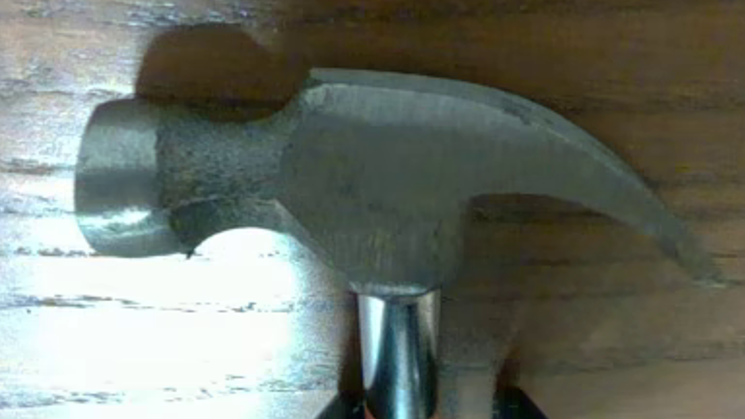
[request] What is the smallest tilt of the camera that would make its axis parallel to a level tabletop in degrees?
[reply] 61
